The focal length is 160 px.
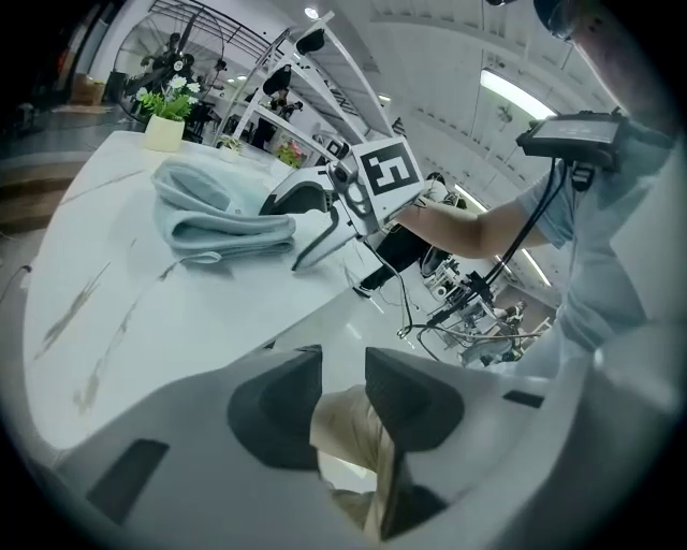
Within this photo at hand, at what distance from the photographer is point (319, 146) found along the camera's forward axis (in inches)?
56.43

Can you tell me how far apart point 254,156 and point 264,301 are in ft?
5.128

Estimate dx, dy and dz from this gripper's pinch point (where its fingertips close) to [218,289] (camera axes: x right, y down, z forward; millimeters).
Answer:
(-127, -36, 23)

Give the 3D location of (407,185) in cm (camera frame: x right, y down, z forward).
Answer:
(6.8, -9.1, 15.3)

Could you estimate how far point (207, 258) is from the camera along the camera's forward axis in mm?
132

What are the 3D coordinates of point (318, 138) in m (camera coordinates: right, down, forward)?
(-0.286, -1.553, 1.563)

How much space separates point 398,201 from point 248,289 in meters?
0.184

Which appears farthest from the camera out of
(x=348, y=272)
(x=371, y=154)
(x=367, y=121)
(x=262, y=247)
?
(x=367, y=121)

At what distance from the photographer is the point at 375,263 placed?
0.490m

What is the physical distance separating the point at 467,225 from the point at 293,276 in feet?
1.085

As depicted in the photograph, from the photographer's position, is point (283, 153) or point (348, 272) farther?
point (283, 153)

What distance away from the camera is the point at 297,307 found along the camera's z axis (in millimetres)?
183

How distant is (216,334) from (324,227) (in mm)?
397

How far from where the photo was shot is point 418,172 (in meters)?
0.147

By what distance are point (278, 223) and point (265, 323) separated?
129mm

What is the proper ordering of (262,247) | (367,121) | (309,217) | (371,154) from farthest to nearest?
(367,121) > (309,217) > (262,247) > (371,154)

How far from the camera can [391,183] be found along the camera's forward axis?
156mm

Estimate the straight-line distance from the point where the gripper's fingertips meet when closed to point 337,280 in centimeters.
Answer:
17.6

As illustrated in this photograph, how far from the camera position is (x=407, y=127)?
2.594m

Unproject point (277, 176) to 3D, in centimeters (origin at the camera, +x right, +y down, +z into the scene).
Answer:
(-25.2, -36.5, 54.9)

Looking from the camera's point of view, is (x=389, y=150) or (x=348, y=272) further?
(x=348, y=272)

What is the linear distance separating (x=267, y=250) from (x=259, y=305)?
0.090m

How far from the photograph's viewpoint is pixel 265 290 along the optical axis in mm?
171

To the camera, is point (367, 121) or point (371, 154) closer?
point (371, 154)

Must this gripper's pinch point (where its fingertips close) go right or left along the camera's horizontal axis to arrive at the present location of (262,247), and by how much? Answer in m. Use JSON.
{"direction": "left", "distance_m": 0.114}

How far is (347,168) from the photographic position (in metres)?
0.163
